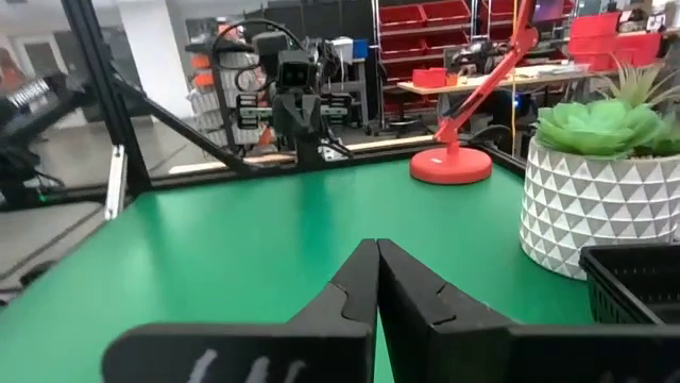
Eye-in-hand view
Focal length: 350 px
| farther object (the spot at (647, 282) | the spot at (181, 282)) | spot at (181, 282) |
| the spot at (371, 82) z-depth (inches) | 147.7 |
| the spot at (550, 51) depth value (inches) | 122.2 |
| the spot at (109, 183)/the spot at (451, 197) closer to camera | spot at (451, 197) |
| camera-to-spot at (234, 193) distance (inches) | 26.5 |
